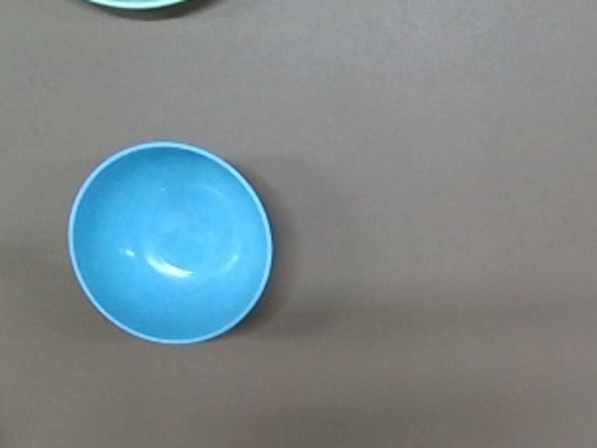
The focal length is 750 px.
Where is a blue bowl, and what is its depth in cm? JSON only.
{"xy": [167, 231], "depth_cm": 53.4}
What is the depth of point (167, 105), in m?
0.526
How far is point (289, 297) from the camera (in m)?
0.563
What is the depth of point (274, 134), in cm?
53.3
